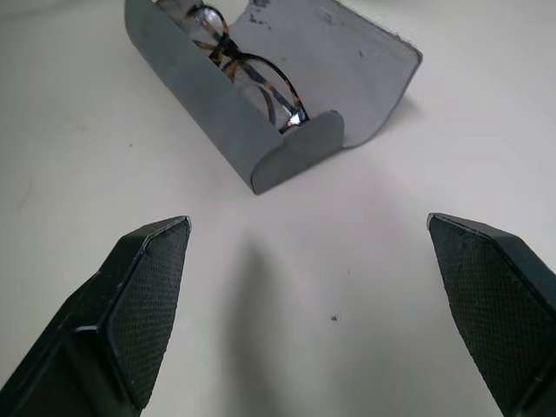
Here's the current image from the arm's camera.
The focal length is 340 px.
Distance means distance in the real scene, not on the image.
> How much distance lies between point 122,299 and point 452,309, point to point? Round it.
8 centimeters
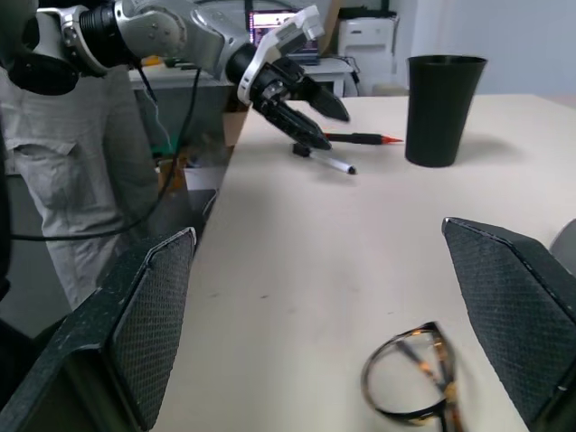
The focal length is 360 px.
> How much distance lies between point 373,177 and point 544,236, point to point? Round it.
17 centimeters
